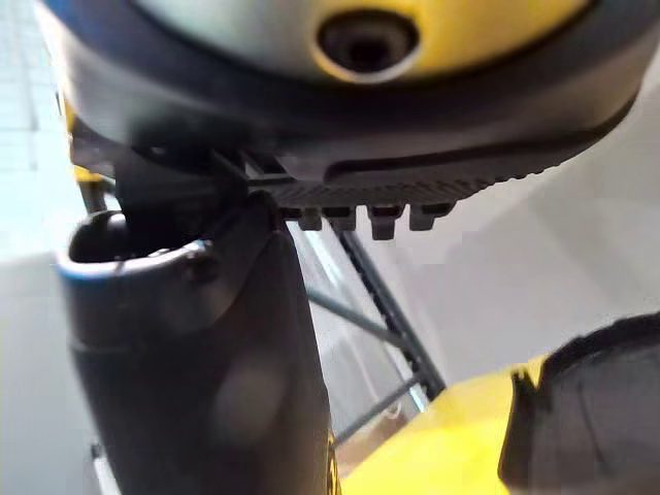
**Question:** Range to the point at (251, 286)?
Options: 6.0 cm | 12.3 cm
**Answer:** 6.0 cm

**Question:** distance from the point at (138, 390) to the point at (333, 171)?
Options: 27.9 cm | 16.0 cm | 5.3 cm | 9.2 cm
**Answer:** 5.3 cm

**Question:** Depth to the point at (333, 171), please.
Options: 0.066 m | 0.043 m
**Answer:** 0.066 m

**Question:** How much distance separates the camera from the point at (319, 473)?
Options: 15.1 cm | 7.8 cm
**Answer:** 7.8 cm

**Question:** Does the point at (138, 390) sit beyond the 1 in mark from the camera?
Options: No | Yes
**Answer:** Yes

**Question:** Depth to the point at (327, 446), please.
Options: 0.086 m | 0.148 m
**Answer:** 0.086 m

